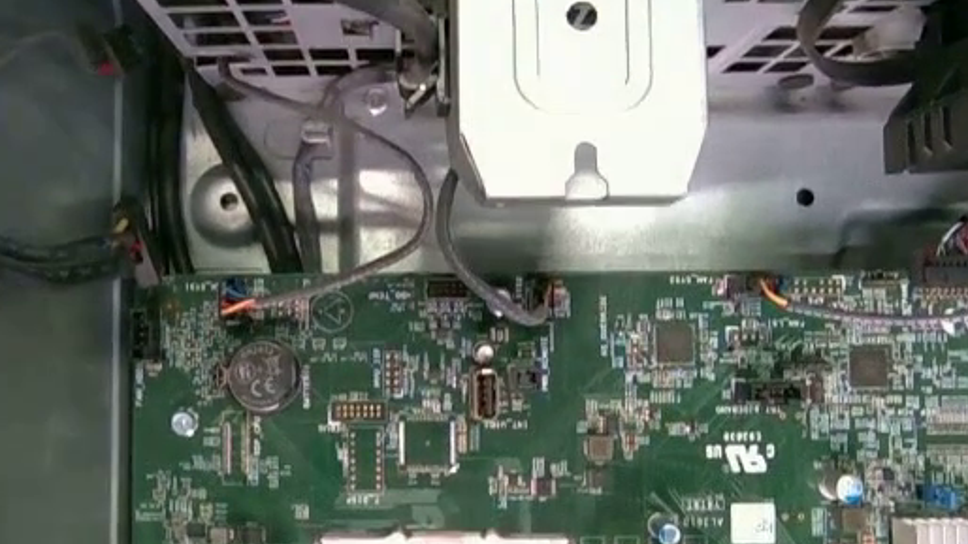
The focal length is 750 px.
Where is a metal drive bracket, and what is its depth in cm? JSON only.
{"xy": [580, 40], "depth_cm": 14.4}
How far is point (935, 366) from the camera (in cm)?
22.0
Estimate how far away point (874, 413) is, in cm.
22.0
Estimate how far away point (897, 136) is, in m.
0.175
